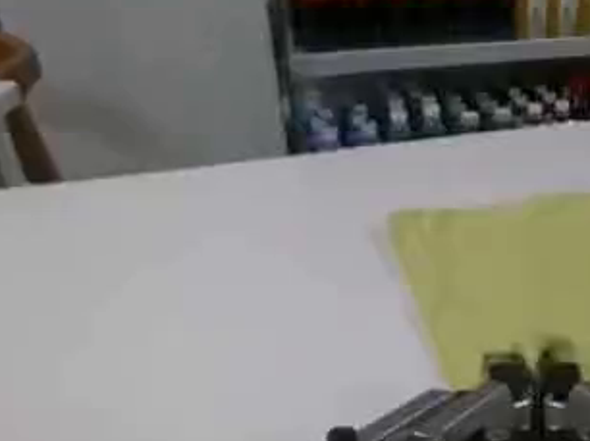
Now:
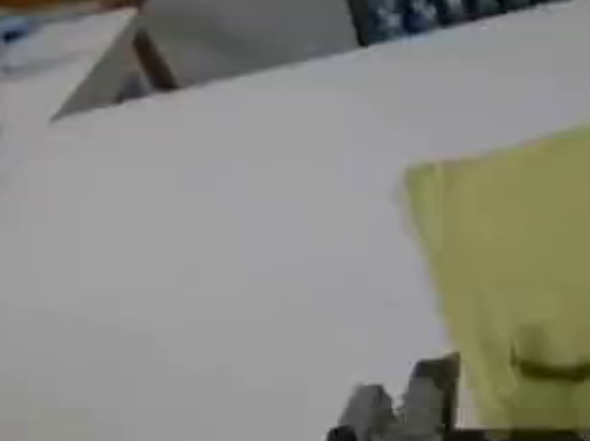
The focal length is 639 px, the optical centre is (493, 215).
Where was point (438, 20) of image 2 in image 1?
[378, 136]
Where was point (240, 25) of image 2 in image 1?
[150, 123]
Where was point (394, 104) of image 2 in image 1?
[355, 228]
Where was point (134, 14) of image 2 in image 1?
[11, 88]
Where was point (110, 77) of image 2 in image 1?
out of view
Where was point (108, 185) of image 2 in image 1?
out of view
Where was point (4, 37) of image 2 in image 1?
out of view
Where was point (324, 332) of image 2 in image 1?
out of view
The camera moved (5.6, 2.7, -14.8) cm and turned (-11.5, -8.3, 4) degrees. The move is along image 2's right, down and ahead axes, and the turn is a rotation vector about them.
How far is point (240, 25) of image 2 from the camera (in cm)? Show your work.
Match in image 1: (150, 123)
Lens distortion: small
Corrected for the turn = (150, 123) rotated by (11.5, 8.3, -4) degrees = (239, 18)
Disparity in y = 18 - 25 = -7 px, too small to triangulate
Depth ≈ 184.4 cm
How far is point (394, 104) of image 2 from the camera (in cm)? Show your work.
Match in image 1: (355, 228)
Lens distortion: small
Corrected for the turn = (355, 228) rotated by (11.5, 8.3, -4) degrees = (445, 106)
Disparity in x = 445 - 394 = 51 px
Pixels from centre = 445 - 493 = -48 px
Depth = (focal length × move right - pixels from centre × move ahead) / disparity = (639 × 5.6 - (-48) × (-14.8)) / 51 = (3578.4 - 710.4) / 51 = 2868 / 51 = 56.2 cm
